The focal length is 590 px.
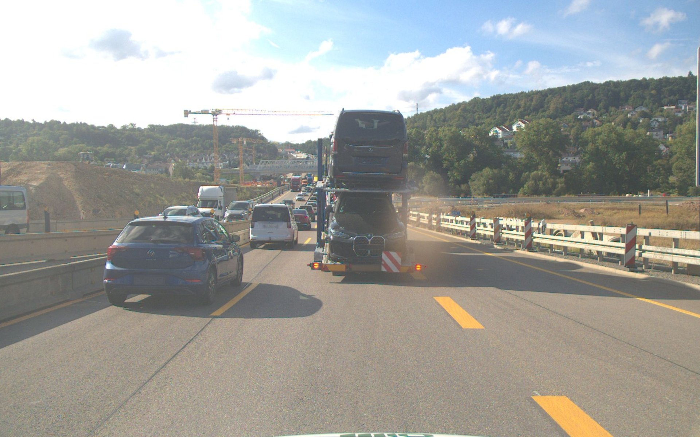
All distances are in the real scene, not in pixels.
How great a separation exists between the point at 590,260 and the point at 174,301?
13.7m

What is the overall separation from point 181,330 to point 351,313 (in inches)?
104

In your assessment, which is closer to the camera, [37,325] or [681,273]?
[37,325]

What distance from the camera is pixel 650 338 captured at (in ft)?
24.2

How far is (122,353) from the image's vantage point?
21.1ft

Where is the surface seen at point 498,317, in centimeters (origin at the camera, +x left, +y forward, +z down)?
(-210, 865, 144)

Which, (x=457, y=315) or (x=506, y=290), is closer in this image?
(x=457, y=315)

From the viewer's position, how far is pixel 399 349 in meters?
6.68

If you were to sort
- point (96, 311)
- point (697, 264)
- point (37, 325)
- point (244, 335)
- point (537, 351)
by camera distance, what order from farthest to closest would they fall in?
point (697, 264) → point (96, 311) → point (37, 325) → point (244, 335) → point (537, 351)

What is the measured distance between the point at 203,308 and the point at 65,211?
38354mm

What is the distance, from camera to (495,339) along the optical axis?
713 centimetres

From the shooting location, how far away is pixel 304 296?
10.9 metres

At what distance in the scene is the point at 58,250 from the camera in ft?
58.5

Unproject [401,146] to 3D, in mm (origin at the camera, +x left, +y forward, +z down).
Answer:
(-1056, 13487, -1488)

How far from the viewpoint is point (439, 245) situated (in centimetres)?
2741

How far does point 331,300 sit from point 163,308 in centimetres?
285

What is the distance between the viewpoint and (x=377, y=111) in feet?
44.2

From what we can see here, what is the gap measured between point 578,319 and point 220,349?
521cm

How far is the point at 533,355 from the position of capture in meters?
6.39

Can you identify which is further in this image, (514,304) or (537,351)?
(514,304)

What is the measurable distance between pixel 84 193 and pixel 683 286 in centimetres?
4562

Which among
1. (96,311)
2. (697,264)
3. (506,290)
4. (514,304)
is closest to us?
(96,311)

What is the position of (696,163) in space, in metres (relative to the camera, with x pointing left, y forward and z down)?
(-7.70, 13.31, -1.10)
